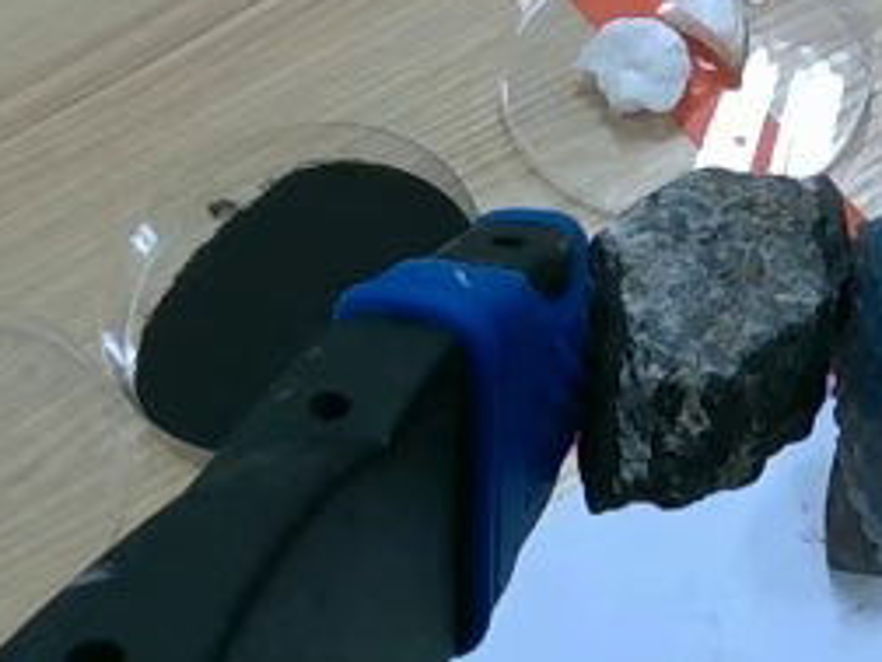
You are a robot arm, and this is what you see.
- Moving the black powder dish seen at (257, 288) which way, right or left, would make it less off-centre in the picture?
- Right.
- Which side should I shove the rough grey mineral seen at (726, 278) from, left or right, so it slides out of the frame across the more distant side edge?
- Right.
